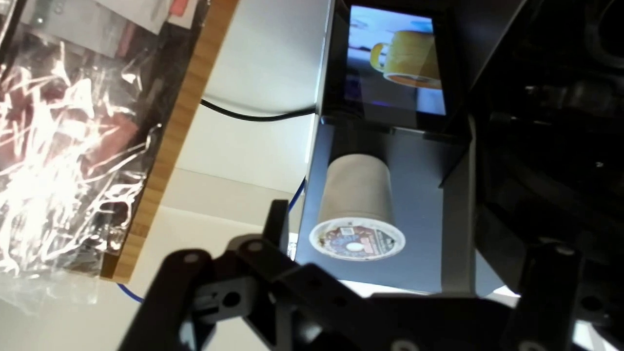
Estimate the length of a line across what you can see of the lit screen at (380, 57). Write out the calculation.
Actual span ≈ 5.6 cm
Edges: (348, 52), (438, 66)
Span in pixels = √((438 - 348)² + (66 - 52)²) = 91 px
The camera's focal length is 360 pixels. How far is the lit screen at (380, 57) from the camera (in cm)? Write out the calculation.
Distance = focal length · actual span / span in pixels = 360 · 5.6 / 91 = 22.2 cm
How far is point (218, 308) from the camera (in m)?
0.11
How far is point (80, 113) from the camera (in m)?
0.14
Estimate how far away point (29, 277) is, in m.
0.14
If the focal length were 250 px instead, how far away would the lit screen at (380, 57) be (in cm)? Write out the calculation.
Distance = focal length · actual span / span in pixels = 250 · 5.6 / 91 = 15.4 cm
